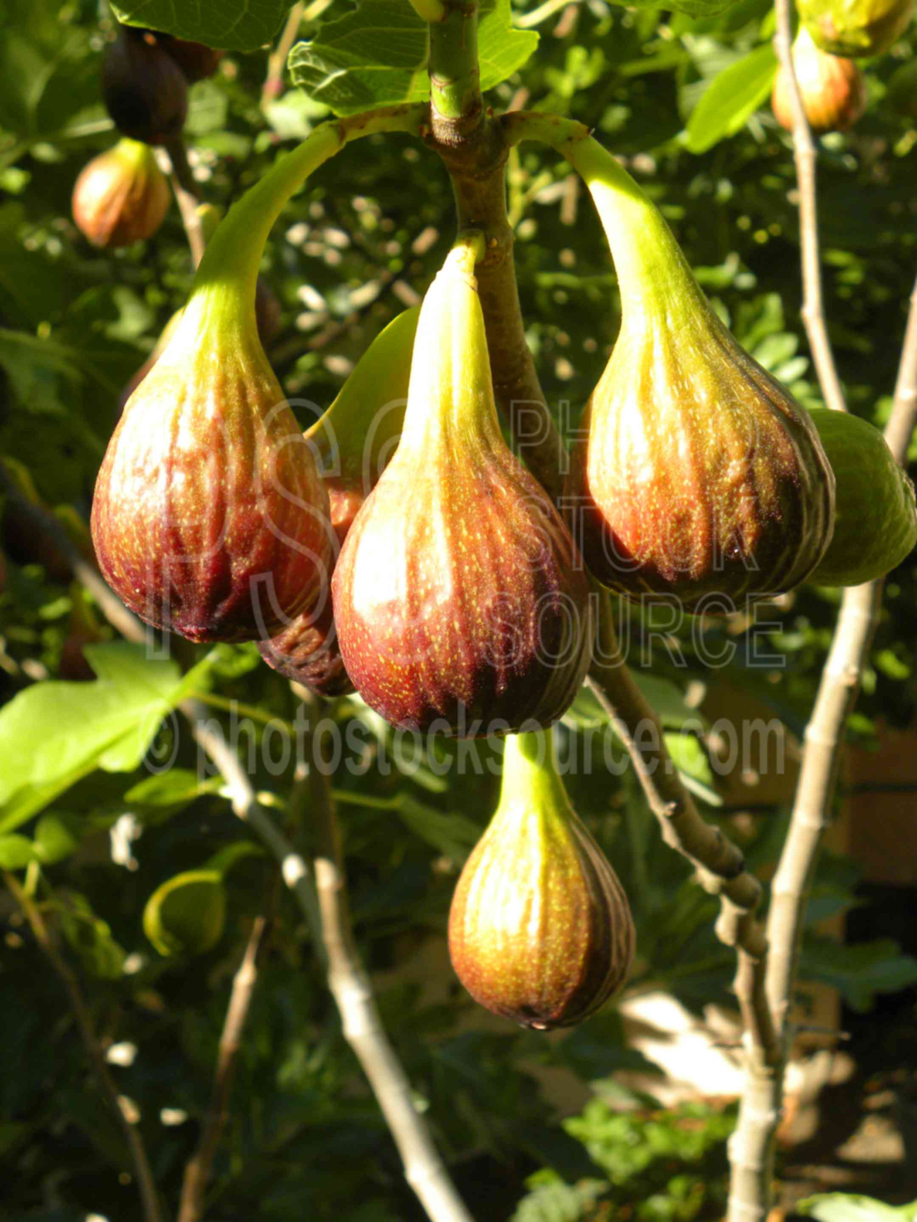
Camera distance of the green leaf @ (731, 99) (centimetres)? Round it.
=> Roughly 51 centimetres.
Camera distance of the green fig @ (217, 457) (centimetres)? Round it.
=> Roughly 27 centimetres.
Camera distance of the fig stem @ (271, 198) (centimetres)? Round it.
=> Roughly 28 centimetres.
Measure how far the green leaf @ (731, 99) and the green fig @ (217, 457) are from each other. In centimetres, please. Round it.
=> They're about 29 centimetres apart.
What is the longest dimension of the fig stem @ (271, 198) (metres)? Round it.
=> Estimated 0.05 metres.
